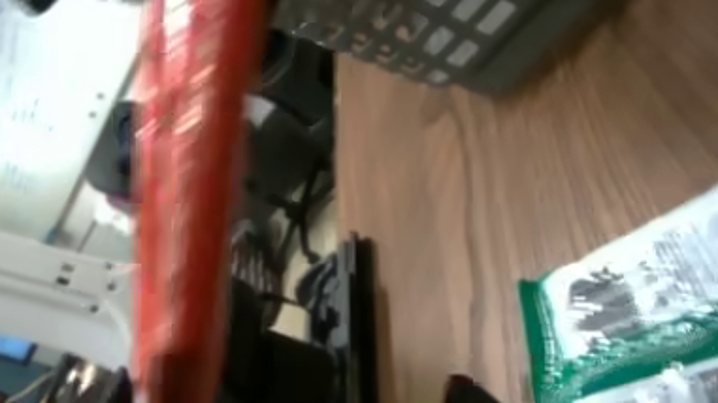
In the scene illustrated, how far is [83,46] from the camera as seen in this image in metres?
2.685

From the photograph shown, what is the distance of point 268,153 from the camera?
2539mm

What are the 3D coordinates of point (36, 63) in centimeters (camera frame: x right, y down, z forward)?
(-152.7, -65.6, 271.0)

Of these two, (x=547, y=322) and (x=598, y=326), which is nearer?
(x=598, y=326)

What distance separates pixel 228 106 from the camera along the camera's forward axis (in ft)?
0.265

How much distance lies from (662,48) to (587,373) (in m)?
0.187

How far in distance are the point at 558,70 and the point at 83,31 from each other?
2.710 metres

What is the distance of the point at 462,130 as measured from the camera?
0.505m

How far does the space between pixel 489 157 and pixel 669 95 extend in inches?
5.52

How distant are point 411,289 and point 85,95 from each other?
2806 millimetres

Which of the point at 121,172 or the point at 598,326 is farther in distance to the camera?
the point at 121,172

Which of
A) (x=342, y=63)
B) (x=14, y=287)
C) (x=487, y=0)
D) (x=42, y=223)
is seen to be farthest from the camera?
(x=42, y=223)

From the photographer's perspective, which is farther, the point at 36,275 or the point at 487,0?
the point at 487,0

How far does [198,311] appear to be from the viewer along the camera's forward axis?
0.087m

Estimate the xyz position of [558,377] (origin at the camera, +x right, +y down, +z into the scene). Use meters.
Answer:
(0.094, 0.084, 0.308)

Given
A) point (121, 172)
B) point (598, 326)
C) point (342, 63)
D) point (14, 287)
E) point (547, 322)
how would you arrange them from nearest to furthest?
point (598, 326), point (547, 322), point (14, 287), point (342, 63), point (121, 172)

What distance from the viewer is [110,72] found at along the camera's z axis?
2783mm

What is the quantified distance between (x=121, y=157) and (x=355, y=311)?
2423 millimetres

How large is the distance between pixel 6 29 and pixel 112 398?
3.071 metres

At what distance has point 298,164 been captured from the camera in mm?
2593

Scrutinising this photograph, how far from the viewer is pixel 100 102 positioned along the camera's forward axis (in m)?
2.879

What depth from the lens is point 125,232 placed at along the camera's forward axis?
3343 mm

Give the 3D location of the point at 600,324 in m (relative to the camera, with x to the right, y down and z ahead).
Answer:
(0.111, 0.057, 0.301)
